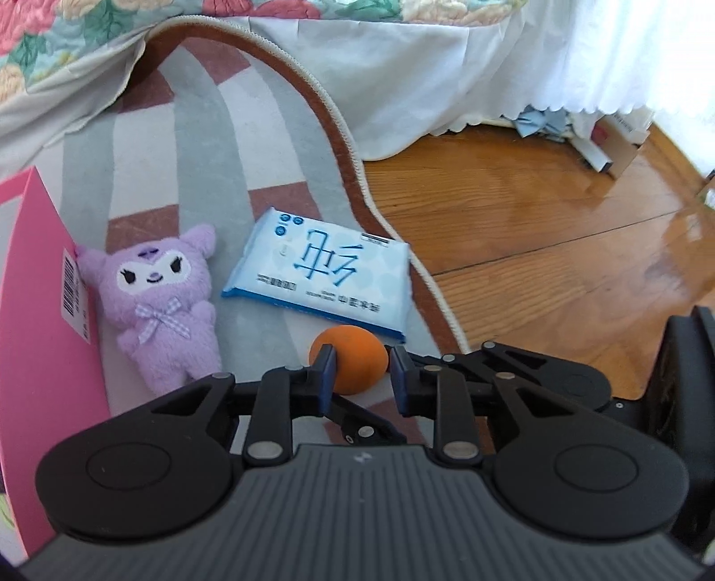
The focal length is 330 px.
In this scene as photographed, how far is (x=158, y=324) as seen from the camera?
158mm

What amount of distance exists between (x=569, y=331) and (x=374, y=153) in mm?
272

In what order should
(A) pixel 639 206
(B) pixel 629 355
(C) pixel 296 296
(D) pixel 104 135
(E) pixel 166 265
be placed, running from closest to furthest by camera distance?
1. (E) pixel 166 265
2. (C) pixel 296 296
3. (D) pixel 104 135
4. (B) pixel 629 355
5. (A) pixel 639 206

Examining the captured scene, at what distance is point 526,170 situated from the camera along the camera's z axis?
1.423ft

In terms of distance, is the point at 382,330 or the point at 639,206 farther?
the point at 639,206

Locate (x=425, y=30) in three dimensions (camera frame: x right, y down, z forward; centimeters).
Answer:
(5.9, -22.1, 23.9)

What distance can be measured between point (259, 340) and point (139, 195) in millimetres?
180

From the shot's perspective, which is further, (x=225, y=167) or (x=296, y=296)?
(x=225, y=167)

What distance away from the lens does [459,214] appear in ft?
1.086

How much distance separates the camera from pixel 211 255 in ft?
0.705

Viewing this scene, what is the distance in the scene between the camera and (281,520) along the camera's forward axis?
4.2cm

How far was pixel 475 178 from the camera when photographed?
38.2cm

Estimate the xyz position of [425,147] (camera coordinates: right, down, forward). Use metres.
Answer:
(0.082, -0.161, 0.395)

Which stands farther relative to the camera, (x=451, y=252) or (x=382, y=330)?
(x=451, y=252)

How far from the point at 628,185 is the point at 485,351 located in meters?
0.736

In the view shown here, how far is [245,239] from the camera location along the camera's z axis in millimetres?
247

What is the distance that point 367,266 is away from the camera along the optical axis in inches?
9.16

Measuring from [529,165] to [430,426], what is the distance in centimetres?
42.9

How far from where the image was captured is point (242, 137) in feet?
0.968

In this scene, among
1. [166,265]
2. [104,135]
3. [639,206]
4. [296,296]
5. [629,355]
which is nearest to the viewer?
[166,265]

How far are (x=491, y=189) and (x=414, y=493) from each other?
0.388 metres

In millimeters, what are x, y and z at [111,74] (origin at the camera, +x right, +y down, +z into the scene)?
(-252, -203, 218)
